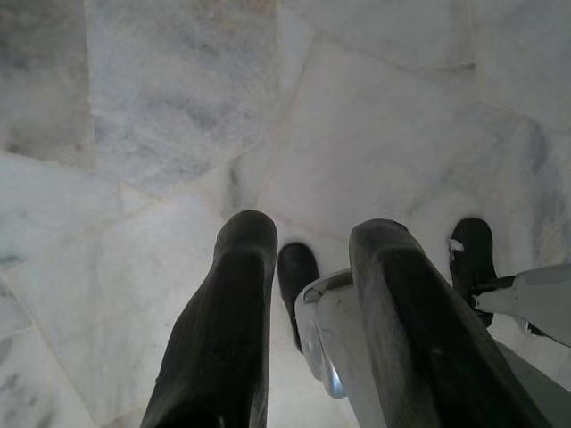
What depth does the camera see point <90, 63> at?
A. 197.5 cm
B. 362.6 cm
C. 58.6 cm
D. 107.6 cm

C

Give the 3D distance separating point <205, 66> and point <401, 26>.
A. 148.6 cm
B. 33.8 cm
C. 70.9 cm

B

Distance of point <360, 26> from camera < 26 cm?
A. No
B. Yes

A

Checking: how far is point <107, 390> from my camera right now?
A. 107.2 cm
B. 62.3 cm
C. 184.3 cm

B

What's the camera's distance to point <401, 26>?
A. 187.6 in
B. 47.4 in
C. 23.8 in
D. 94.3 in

C

